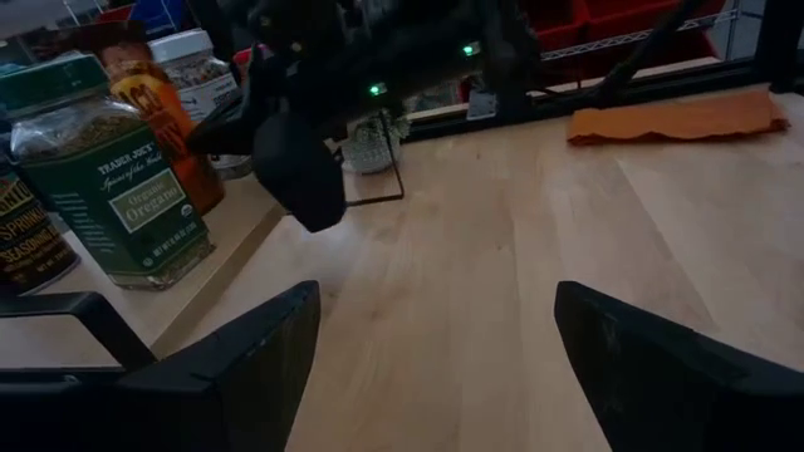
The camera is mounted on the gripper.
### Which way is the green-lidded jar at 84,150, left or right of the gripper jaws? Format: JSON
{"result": "left"}

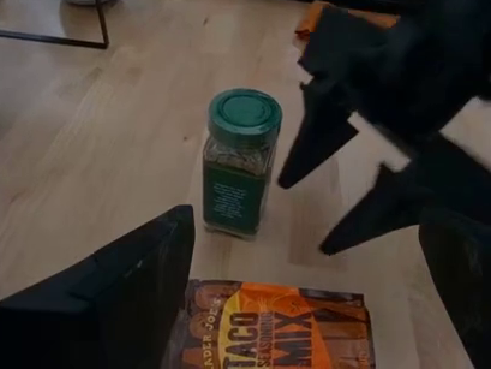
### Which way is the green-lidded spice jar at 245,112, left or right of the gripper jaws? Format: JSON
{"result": "left"}

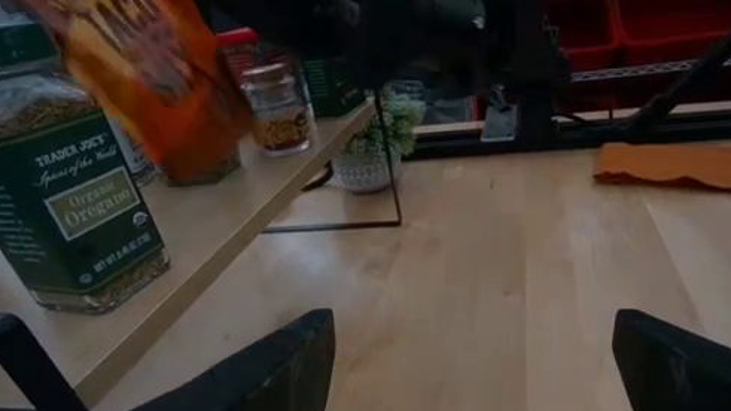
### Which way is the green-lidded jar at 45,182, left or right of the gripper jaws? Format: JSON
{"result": "left"}

